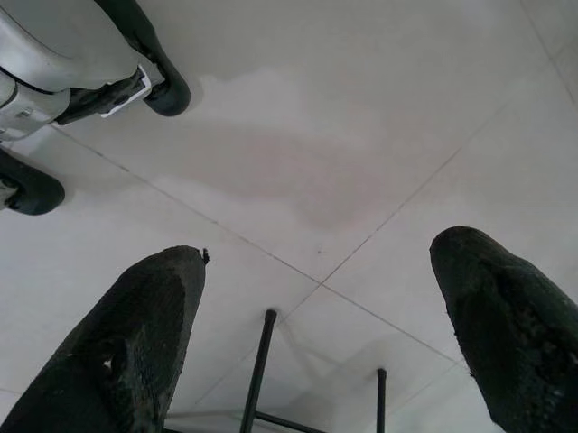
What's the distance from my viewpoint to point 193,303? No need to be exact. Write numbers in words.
Nine centimetres
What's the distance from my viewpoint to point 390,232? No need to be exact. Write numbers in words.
Seventy-three centimetres
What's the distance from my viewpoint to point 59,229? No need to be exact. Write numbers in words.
Fifty-nine centimetres
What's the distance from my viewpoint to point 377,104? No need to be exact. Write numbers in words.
Fifty-nine centimetres
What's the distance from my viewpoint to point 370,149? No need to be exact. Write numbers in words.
Sixty-three centimetres
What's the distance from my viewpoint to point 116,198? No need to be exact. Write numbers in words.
Fifty-eight centimetres
